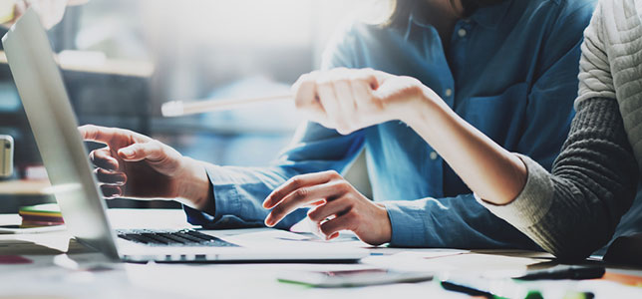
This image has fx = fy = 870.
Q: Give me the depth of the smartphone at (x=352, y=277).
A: The smartphone at (x=352, y=277) sits about 30.4 inches away.
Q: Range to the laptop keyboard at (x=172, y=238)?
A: The depth is 37.8 inches.
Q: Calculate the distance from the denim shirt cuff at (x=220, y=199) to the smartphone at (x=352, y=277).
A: I'd say 17.8 inches.
